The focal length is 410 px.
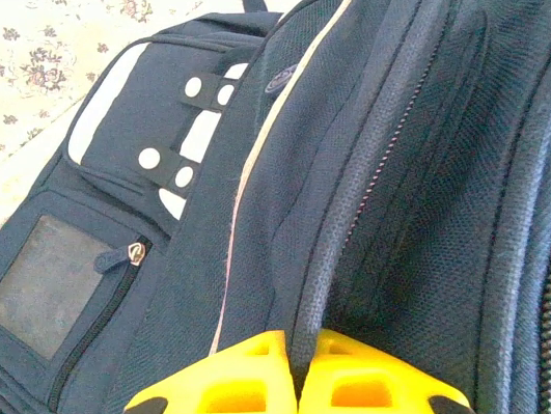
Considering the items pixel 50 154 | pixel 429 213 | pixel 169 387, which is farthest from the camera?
pixel 50 154

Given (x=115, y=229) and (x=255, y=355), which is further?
(x=115, y=229)

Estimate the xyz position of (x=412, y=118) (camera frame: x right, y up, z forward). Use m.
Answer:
(0.029, 0.019, 0.087)

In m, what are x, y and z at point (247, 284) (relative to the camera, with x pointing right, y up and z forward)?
(-0.008, -0.021, 0.113)

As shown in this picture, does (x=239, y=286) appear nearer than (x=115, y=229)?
Yes

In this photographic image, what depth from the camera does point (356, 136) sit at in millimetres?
79

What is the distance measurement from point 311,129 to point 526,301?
0.197ft

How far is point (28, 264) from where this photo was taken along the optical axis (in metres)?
0.306

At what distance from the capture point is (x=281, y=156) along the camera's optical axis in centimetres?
10.7

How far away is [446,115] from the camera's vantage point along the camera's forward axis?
9.0cm

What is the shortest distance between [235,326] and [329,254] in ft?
0.164

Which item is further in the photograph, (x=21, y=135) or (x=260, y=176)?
(x=21, y=135)

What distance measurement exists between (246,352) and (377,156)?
4.6cm

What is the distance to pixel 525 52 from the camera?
0.085 metres

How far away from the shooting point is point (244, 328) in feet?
0.363

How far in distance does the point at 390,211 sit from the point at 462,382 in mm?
36

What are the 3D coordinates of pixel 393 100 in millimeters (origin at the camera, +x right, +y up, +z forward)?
(23, 21, 78)

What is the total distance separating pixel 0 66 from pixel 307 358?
0.417 metres

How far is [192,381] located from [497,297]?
0.056 meters

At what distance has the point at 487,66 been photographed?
90 millimetres

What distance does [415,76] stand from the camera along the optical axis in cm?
8.0

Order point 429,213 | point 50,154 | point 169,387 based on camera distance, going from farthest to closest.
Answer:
point 50,154 > point 429,213 > point 169,387

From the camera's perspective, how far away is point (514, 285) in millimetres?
72
